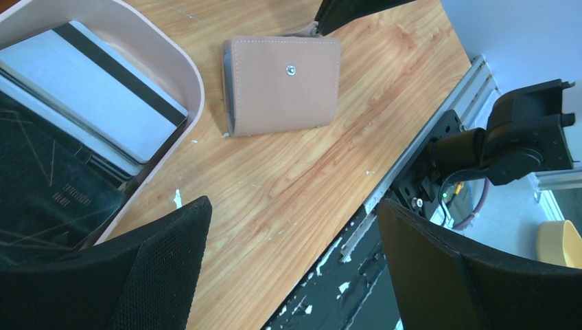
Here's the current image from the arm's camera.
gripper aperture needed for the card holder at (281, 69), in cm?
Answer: About 10.3 centimeters.
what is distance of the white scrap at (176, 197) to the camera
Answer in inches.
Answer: Approximately 8.4 inches.
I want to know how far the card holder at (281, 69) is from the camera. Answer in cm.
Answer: Maybe 23.7 centimeters.
